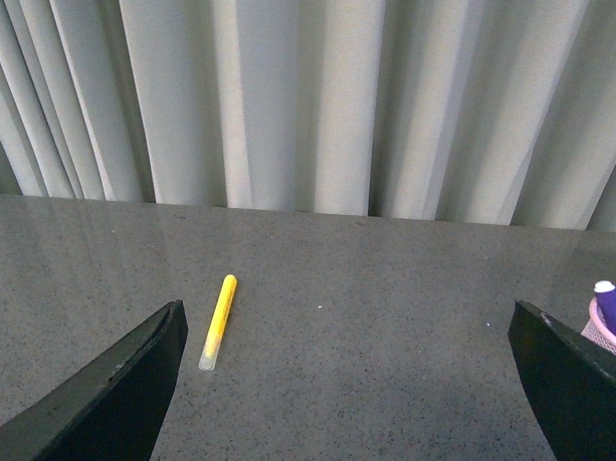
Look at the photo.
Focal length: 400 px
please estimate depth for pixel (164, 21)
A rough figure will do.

The camera is 533mm from pixel (164, 21).

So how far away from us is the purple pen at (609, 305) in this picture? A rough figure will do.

That's 340mm.

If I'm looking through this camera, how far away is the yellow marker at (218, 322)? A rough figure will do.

Roughly 429mm.

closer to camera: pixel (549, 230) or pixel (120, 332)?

It's pixel (120, 332).

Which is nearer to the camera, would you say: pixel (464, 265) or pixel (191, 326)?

The closer one is pixel (191, 326).

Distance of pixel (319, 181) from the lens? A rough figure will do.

About 657mm from the camera.

